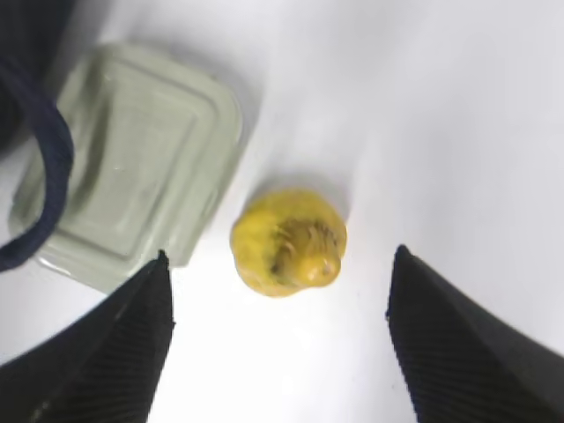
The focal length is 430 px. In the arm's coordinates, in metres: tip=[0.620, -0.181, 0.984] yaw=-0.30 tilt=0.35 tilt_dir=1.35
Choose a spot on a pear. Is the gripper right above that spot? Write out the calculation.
Pear: pixel (290, 242)
Where the gripper would land: (282, 218)
Error right in the image: about 0.004 m
Error up in the image: about -0.013 m
Image right, in the arm's axes = (cos(yaw), sin(yaw)) = (cos(-0.30), sin(-0.30)) = (0.955, -0.296)
Image up, in the arm's axes = (-sin(yaw), cos(yaw)) = (0.296, 0.955)
Move = error right * image right + error up * image up = 0.004 * (0.955, -0.296) + (-0.013) * (0.296, 0.955) = (0.000, -0.014) m
Target = tip + move = (0.620, -0.181) + (0.000, -0.014) = (0.620, -0.195) m
Length of the move = sqrt(0.000^2 + (-0.014)^2) = 0.014 m
Lined up (within 0.02 m)? 0.014 < 0.02, so yes
